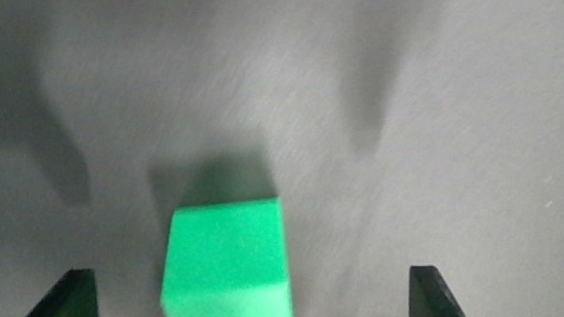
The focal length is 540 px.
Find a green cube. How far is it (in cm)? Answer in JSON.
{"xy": [226, 305], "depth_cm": 15.0}
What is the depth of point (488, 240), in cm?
20.4
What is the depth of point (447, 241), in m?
0.201
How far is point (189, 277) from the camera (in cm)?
15.3
